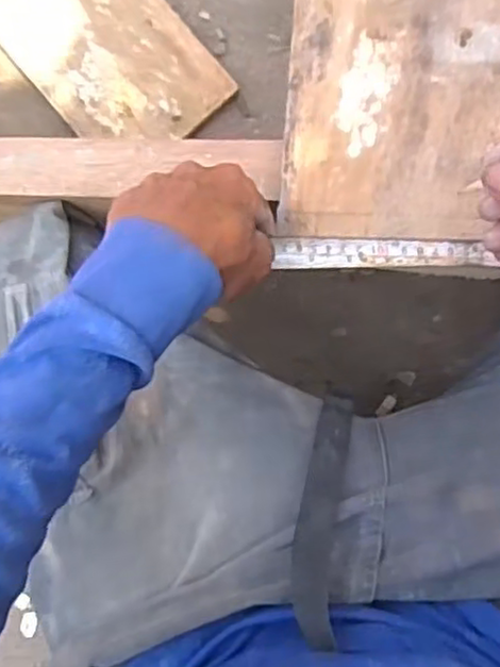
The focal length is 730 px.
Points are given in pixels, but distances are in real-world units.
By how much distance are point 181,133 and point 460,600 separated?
1.784ft

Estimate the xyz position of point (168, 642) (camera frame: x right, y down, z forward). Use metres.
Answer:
(-0.053, 0.202, 0.478)

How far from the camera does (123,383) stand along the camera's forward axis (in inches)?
14.24

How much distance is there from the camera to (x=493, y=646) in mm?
465

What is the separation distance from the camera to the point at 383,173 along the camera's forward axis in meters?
0.489

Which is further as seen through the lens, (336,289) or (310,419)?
(336,289)

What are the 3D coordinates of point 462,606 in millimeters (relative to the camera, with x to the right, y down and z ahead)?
(142, 183, 493)

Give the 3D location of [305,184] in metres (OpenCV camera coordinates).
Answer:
(0.038, -0.102, 0.495)

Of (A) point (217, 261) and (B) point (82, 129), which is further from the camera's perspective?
(B) point (82, 129)

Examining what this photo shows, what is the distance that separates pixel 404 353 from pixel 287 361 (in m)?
0.127

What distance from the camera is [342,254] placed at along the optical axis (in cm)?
49.3

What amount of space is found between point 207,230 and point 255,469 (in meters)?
0.211

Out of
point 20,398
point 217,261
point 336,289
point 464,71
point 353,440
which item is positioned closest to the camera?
point 20,398

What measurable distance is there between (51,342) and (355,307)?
48.5cm

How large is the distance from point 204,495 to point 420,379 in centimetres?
35.5

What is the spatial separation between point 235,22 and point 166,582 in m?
0.602

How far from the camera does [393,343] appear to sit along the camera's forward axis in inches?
31.04

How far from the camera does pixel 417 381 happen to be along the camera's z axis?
31.21 inches

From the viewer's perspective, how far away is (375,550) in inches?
19.38

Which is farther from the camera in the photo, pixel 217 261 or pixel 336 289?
pixel 336 289

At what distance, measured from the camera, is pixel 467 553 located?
1.543 feet

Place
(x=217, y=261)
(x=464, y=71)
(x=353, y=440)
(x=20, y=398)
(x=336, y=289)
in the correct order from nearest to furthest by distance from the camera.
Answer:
(x=20, y=398)
(x=217, y=261)
(x=464, y=71)
(x=353, y=440)
(x=336, y=289)

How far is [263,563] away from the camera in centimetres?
49.6
